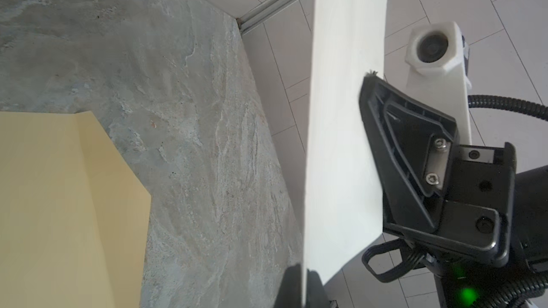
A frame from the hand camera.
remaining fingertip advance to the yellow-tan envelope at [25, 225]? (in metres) 0.13 metres forward.
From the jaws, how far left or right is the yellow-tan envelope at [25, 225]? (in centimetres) Something like 24 centimetres to the left.
